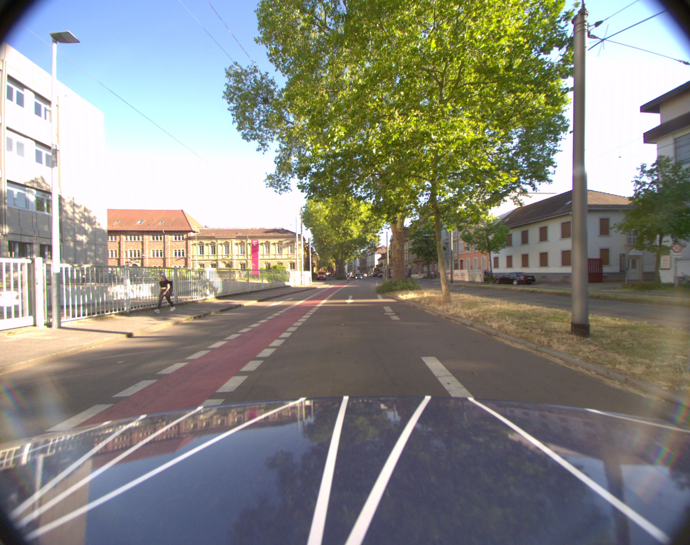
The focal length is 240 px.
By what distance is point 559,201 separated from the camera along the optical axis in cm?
3163

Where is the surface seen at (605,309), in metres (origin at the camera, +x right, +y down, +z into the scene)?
(10.92, 1.43, 10.22)

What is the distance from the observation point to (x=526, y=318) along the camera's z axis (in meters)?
7.14

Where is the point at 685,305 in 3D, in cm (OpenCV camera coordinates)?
(1348, 122, 963)

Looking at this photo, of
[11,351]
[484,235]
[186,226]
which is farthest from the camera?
[186,226]

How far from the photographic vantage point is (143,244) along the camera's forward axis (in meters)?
52.5

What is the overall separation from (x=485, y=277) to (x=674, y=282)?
16537mm

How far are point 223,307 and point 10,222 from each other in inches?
995

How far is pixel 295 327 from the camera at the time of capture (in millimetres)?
7629

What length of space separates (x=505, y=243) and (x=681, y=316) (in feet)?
93.3

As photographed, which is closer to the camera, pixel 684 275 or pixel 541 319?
pixel 541 319

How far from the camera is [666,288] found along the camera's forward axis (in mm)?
16404

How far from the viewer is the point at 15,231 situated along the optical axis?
21369 millimetres

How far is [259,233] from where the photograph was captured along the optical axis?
183 feet

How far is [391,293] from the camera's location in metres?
16.9

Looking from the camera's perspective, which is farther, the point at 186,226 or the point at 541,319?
the point at 186,226

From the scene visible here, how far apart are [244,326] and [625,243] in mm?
38736

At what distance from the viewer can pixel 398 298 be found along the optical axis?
13.9 m

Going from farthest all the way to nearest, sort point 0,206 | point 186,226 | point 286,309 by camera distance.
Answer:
point 186,226 > point 0,206 > point 286,309

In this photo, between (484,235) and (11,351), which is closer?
(11,351)

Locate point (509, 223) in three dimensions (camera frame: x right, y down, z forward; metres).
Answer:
(24.65, -7.76, 36.69)

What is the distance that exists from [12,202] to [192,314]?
32931 mm

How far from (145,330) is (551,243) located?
38726mm
